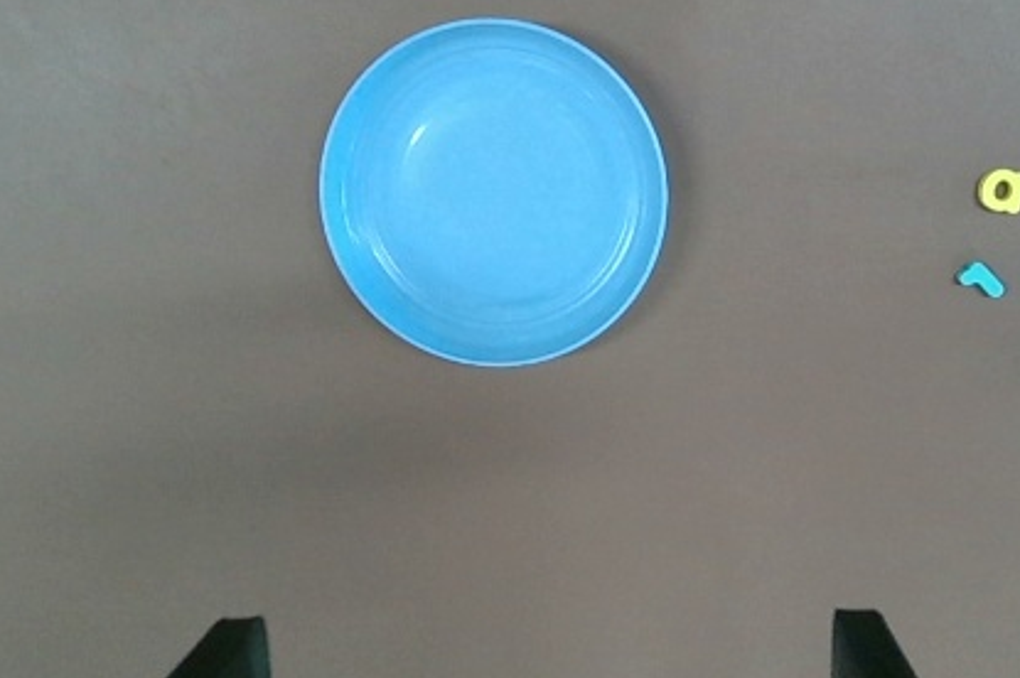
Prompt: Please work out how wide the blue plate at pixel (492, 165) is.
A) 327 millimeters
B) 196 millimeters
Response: B)

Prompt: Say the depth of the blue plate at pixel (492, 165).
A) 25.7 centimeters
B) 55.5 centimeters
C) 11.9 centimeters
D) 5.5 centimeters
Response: B)

